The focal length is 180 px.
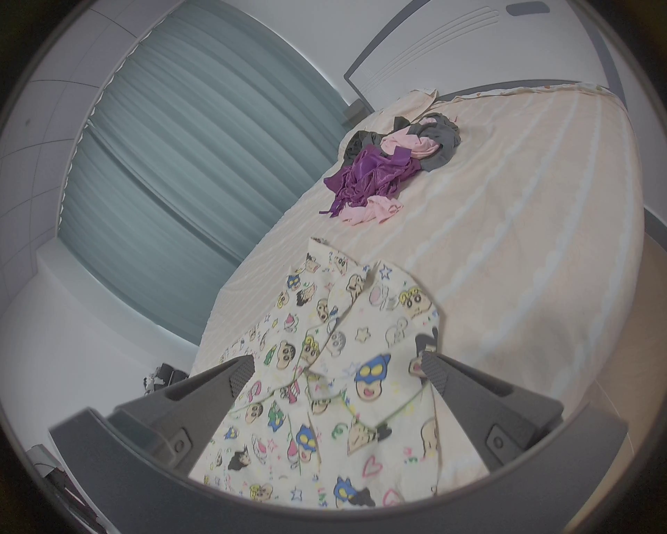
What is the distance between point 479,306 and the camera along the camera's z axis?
0.511ft

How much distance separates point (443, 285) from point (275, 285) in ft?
1.600

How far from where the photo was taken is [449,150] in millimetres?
314

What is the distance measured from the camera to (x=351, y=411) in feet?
0.503

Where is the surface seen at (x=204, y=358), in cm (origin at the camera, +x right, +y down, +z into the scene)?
(-62.8, 44.5, 70.6)

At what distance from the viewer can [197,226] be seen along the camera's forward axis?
1.405 m

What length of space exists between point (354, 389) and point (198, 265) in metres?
1.959

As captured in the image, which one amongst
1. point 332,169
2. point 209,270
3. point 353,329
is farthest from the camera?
point 209,270

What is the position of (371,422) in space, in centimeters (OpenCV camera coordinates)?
(3.7, 14.5, 13.5)

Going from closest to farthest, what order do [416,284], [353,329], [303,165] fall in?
[416,284], [353,329], [303,165]

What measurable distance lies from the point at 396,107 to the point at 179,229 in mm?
1932

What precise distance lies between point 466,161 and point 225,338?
3.044ft

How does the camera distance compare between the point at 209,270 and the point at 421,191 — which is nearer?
the point at 421,191

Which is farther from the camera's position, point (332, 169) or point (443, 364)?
point (332, 169)

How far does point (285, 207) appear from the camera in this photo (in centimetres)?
154.3

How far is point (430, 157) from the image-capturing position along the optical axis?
13.88 inches

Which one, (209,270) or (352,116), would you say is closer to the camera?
(352,116)

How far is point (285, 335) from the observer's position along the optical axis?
0.355 meters

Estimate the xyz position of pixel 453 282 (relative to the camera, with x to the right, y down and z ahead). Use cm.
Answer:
(14.7, 1.8, 19.4)

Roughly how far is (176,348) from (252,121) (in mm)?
2696

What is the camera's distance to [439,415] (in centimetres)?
12.0

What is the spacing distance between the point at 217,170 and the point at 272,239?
0.912 m

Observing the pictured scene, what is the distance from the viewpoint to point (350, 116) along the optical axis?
1264mm
